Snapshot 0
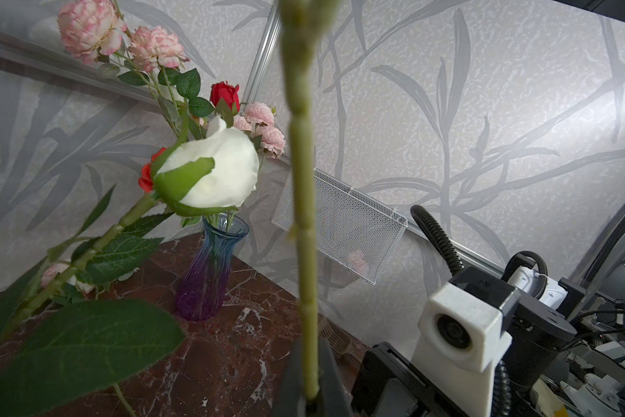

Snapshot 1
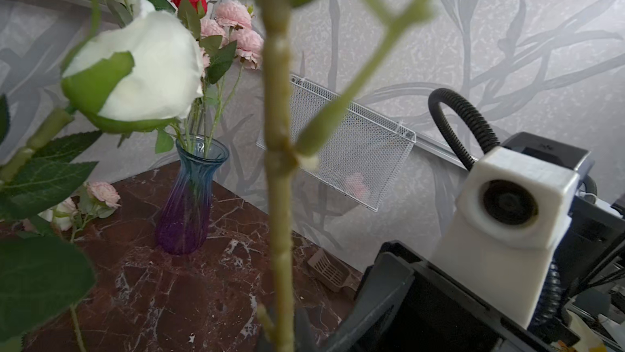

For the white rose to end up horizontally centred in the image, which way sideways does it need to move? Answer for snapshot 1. right
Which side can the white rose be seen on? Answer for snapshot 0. left
